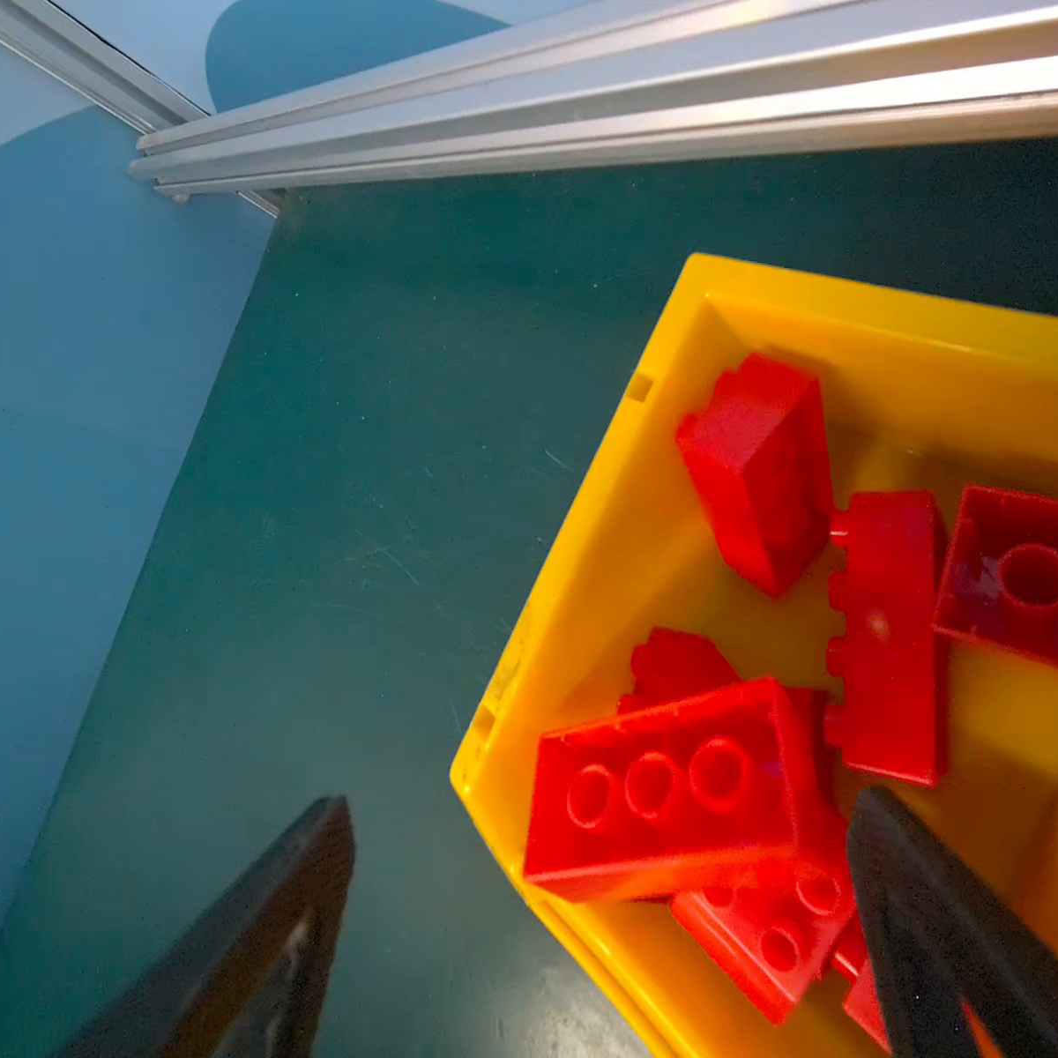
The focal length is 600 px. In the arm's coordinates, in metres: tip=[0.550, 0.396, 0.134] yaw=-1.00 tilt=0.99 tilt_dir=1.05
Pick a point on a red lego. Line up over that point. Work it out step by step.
Red lego: pixel (1041, 585)
Where the gripper would land: (698, 805)
Offset right in the image ~ 0.073 m
Offset up in the image ~ 0.041 m
Image right, in the arm's axes = (cos(yaw), sin(yaw)) = (cos(-1.00), sin(-1.00)) = (0.540, -0.841)
Image up, in the arm's axes = (-sin(yaw), cos(yaw)) = (0.841, 0.540)
Move = offset right * image right + offset up * image up = 0.073 * (0.540, -0.841) + 0.041 * (0.841, 0.540) = (0.074, -0.039) m
Target = tip + move = (0.550, 0.396) + (0.074, -0.039) = (0.624, 0.357) m
Length of the move = sqrt(0.074**2 + (-0.039)**2) = 0.084 m
Already lined up (within 0.02 m)? 0.084 >= 0.02, so no
